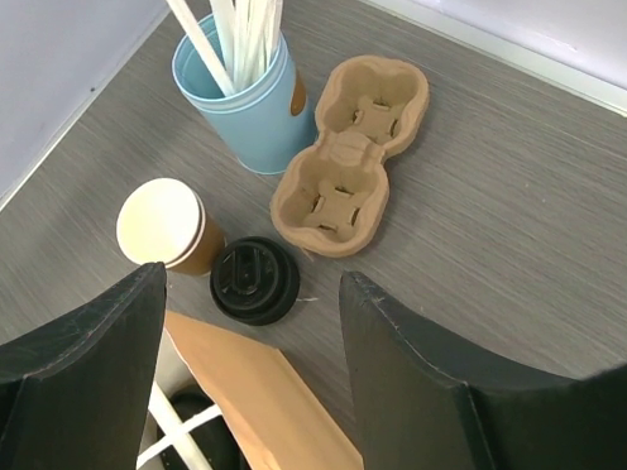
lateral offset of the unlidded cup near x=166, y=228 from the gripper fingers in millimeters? left 87 mm
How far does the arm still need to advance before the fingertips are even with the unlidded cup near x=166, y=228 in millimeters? 214 mm
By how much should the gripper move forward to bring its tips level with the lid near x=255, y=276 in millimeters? 193 mm
